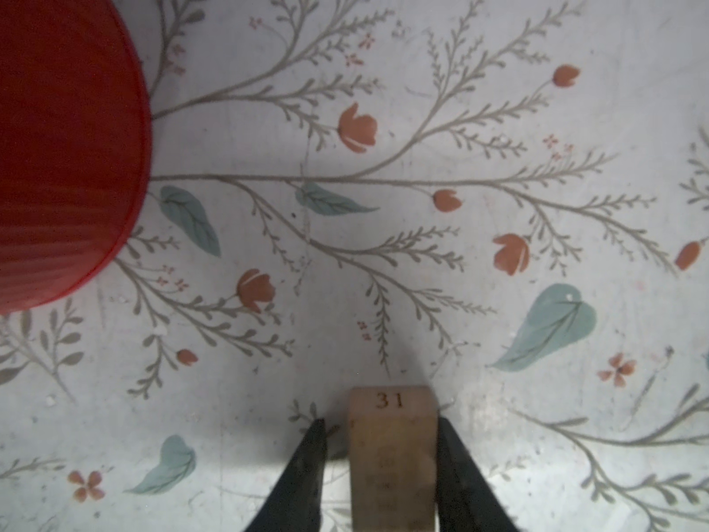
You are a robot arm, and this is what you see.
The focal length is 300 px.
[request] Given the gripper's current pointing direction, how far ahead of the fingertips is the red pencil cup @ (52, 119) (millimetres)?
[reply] 8
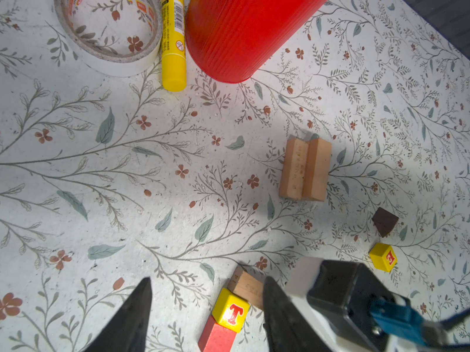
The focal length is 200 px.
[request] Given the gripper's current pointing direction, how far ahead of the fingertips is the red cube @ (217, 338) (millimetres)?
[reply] 53
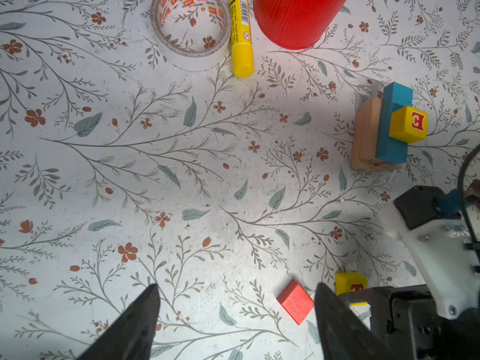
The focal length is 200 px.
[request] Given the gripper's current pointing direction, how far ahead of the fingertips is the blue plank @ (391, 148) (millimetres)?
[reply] 162
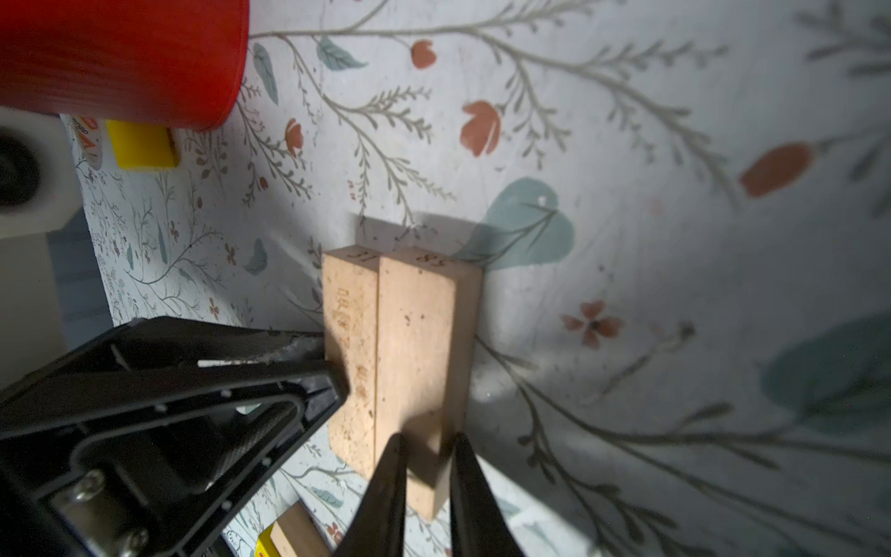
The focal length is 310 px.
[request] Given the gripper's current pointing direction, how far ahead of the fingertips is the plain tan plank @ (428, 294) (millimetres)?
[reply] 5
